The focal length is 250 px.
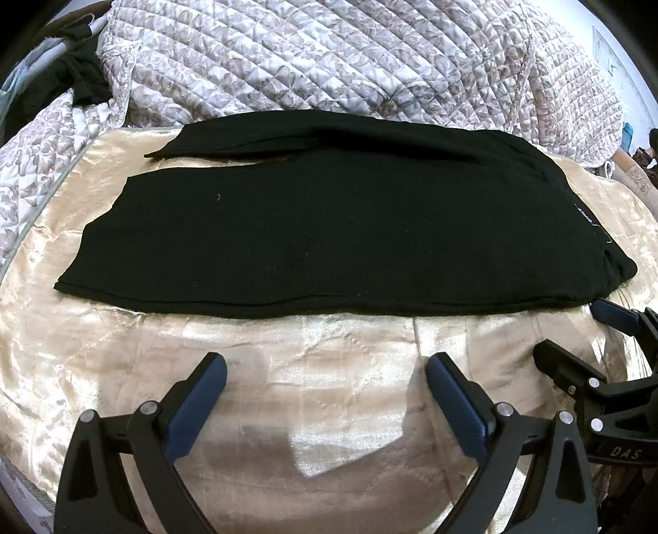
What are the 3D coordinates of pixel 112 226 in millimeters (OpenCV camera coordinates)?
(-185, -47, 159)

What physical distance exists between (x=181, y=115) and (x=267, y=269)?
1.227ft

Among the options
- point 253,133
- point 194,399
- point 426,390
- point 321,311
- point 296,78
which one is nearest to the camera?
point 194,399

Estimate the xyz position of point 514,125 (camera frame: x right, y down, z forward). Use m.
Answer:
(0.405, -0.332, 0.349)

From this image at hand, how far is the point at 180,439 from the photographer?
0.062 meters

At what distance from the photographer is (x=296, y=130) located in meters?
0.226

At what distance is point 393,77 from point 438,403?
43.3 cm

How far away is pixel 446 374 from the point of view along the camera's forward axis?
0.091 m

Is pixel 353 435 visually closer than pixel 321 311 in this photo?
Yes

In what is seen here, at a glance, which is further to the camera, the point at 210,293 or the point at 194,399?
the point at 210,293

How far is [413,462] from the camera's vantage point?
0.264ft

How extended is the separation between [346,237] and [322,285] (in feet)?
0.120

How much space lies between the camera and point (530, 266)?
0.134 meters

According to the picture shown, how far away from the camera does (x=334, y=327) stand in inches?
4.83

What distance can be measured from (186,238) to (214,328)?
2.84 inches

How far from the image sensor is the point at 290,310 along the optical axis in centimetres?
12.3

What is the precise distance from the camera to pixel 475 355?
11.1 centimetres
